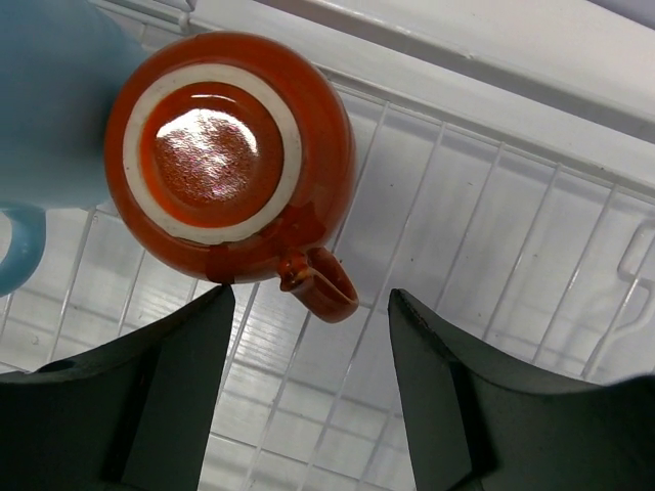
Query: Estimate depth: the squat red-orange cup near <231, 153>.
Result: 10.6 cm from the camera.
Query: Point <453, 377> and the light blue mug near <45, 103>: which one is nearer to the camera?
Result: The closer one is point <453, 377>.
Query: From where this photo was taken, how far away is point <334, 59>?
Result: Maybe 20.7 cm.
